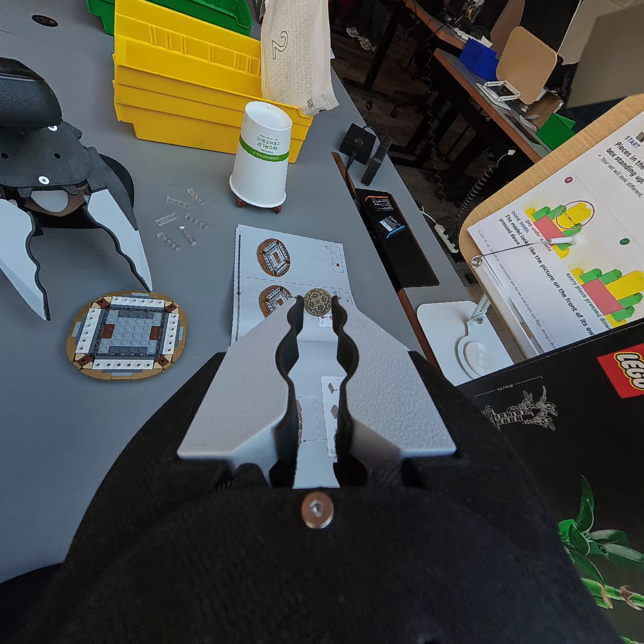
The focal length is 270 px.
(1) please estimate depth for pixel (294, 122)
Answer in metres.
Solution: 0.461 m
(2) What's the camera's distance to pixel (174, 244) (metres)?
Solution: 0.360 m
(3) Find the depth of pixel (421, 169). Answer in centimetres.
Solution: 242.4 cm
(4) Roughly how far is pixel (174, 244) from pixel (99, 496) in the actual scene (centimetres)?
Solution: 36.6 cm
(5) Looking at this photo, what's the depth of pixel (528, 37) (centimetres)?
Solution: 140.0 cm
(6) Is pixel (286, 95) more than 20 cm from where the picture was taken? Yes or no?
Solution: Yes
